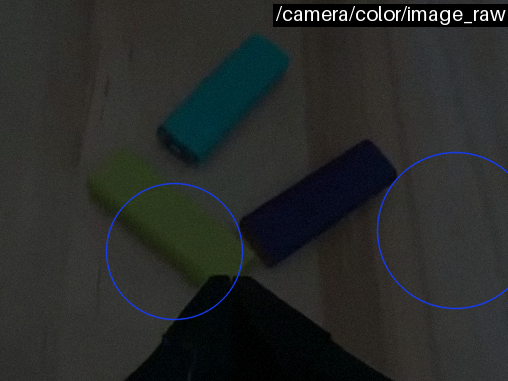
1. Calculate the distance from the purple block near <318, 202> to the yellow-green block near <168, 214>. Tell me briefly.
Roughly 6.7 cm.
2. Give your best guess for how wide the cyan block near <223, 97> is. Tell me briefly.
2.7 cm wide.
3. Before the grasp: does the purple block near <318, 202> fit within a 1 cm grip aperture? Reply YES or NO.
NO
